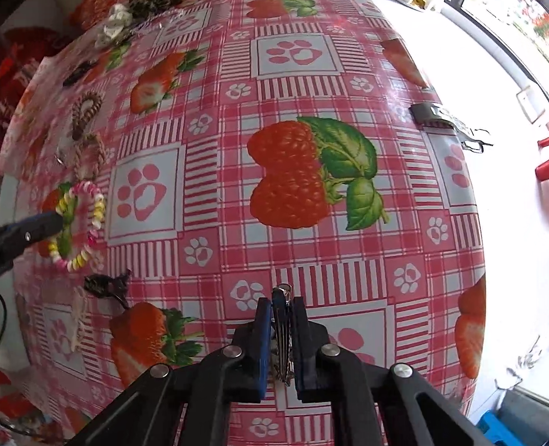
**Question:** Based on this photo, what's the distance between point (94,246) and point (222,98)?
[1] 11.9 inches [2] 22.6 inches [3] 6.2 inches [4] 43.0 inches
**Answer:** 3

**Question:** From where the camera stands, is point (436,327) or point (222,98) closer?
[1] point (436,327) [2] point (222,98)
**Answer:** 1

**Question:** How far from the camera would you say point (147,63) is?
[1] 5.4 inches [2] 7.8 inches [3] 2.6 inches [4] 3.7 inches
**Answer:** 2

**Question:** What distance separates point (94,246) from the camera?
[1] 23.8 inches [2] 12.0 inches [3] 6.0 inches [4] 47.1 inches
**Answer:** 3

**Question:** For this image, determine the depth of point (88,284).
[1] 1.1 inches [2] 4.3 inches [3] 1.8 inches [4] 2.8 inches
**Answer:** 2

**Question:** Point (433,320) — depth?
[1] 6.6 inches [2] 3.3 inches [3] 2.3 inches [4] 4.7 inches
**Answer:** 4

**Question:** Please tell me the depth of point (271,384) as seen from the camera.
[1] 2.8 inches [2] 4.8 inches [3] 1.6 inches [4] 8.2 inches
**Answer:** 2

